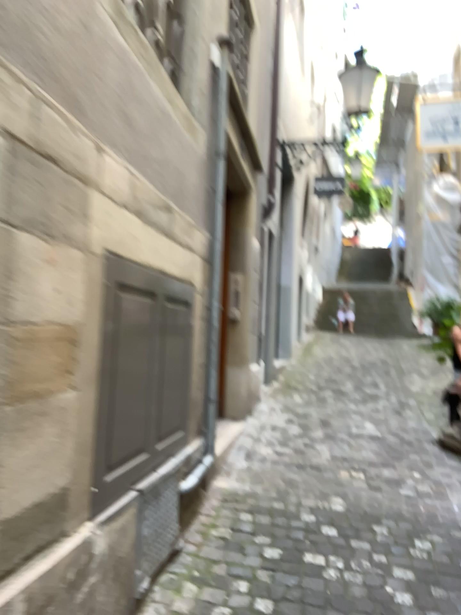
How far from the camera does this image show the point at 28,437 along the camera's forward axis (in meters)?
1.31

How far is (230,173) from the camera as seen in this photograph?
4578 mm

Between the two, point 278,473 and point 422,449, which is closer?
point 278,473

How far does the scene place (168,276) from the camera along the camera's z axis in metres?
2.41

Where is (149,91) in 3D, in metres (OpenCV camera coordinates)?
(-0.34, -0.88, 2.13)

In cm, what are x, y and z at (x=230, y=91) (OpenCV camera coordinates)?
(-1, -152, 368)

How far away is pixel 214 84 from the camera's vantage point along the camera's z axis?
10.7 ft

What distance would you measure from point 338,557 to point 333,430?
6.67 feet

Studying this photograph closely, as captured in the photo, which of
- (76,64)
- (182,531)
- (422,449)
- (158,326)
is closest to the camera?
(76,64)

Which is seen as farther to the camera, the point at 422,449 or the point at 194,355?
the point at 422,449

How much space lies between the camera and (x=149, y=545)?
2.14 metres

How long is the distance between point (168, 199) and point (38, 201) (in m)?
1.14

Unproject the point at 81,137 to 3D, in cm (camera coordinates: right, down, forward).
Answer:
(-45, -50, 154)

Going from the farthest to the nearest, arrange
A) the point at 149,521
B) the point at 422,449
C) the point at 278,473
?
the point at 422,449, the point at 278,473, the point at 149,521

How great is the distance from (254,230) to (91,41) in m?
3.43

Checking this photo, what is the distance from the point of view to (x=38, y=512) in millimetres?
1358

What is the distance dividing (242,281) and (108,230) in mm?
3195

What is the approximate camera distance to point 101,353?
1704 mm

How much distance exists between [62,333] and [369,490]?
2.50 meters

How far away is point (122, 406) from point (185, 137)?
148cm

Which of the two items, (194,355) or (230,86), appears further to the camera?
(230,86)

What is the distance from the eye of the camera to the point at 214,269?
3377 millimetres

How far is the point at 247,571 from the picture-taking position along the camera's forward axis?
2283 millimetres
